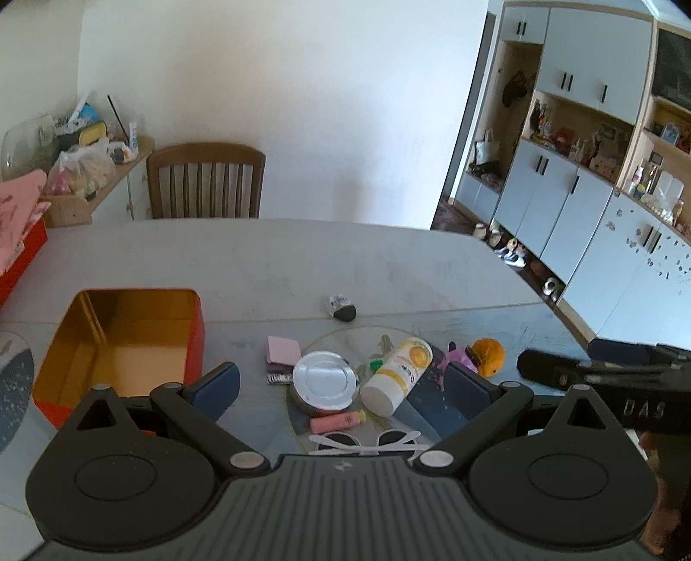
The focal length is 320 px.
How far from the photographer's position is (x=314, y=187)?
4.292 ft

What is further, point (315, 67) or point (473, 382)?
point (315, 67)

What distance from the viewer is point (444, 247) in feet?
2.328

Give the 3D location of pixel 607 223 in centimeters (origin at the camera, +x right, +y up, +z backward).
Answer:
(169.2, 41.2, -152.1)

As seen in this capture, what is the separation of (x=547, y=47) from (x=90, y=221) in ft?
9.814

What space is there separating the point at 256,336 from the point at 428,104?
123.4 centimetres

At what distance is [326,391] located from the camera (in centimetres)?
33.5

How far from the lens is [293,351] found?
0.390m

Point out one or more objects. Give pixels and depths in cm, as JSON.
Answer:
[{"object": "orange ball", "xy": [487, 356], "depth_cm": 39.8}, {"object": "round silver-lidded tin", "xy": [325, 382], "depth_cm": 34.3}, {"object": "wooden chair", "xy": [207, 181], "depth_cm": 111.2}, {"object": "red tin box", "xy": [117, 345], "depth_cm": 34.8}, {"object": "pink tube", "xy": [337, 421], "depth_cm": 31.8}]

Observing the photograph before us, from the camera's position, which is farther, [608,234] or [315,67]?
[608,234]

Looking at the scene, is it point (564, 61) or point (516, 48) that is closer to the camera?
point (564, 61)

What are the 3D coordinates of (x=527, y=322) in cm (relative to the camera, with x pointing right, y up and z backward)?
(35.1, -6.5, -53.8)

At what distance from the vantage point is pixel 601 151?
5.473 feet

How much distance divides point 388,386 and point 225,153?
1.045m

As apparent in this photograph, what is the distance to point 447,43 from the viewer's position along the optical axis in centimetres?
100.4

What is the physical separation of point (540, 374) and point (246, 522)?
165 millimetres

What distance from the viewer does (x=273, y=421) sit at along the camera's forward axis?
0.320 metres

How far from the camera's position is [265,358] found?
0.386 meters
